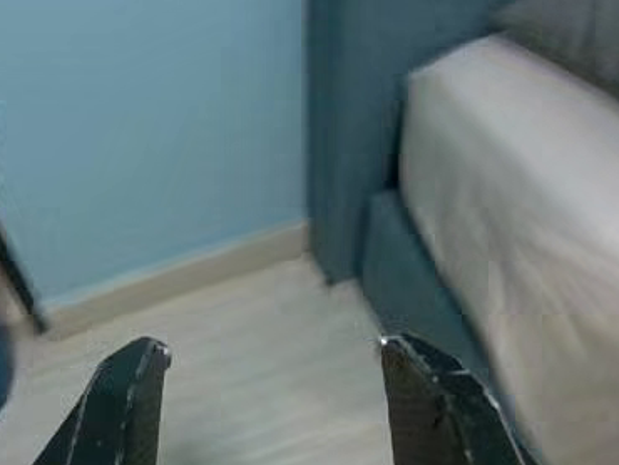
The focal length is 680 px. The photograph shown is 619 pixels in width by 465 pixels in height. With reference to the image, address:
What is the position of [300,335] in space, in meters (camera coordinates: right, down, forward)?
(-0.014, 0.141, 0.932)

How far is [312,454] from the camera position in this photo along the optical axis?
82.1 centimetres

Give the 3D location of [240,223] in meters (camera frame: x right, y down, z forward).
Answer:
(-0.095, -0.011, 0.931)

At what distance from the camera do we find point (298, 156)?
891 millimetres

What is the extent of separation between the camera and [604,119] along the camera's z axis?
617 millimetres

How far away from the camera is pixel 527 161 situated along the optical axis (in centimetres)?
58.9

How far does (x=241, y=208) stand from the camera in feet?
2.996

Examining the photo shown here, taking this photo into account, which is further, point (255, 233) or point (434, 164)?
point (255, 233)

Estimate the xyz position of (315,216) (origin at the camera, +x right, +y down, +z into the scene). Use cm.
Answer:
(0.6, -1.9, 94.1)

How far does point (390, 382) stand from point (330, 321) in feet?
2.774

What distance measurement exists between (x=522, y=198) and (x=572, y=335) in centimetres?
11.7

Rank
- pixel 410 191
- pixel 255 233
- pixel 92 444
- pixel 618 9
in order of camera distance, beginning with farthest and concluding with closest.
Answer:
pixel 255 233 → pixel 410 191 → pixel 618 9 → pixel 92 444

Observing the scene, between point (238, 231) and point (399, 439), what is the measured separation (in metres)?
0.848

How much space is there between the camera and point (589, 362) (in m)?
0.527

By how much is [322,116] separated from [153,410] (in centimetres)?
72.7

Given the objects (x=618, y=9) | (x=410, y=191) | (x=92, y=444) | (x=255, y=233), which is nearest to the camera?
(x=92, y=444)

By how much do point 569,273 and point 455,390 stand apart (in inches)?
19.17

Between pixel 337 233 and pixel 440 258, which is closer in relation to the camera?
pixel 440 258

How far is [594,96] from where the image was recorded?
2.113ft

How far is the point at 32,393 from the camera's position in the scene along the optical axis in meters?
0.863

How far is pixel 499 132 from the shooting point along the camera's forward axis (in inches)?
24.42

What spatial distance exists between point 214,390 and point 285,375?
0.306ft

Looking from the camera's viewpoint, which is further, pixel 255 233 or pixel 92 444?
pixel 255 233
